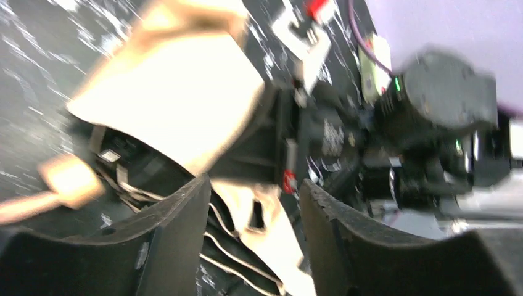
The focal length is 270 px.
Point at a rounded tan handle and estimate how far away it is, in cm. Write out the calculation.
Position in the image: (20, 208)
Endpoints: (24, 196), (31, 216)
Apparent size = sqrt((31 - 24)^2 + (216 - 196)^2) = 21 px
Physical size: about 1.6 cm
Depth = focal length * physical size / apparent size = 270 * 1.6 / 21 = 20.6 cm
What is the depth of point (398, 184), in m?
0.400
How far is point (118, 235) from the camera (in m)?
0.069
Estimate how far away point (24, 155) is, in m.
0.199
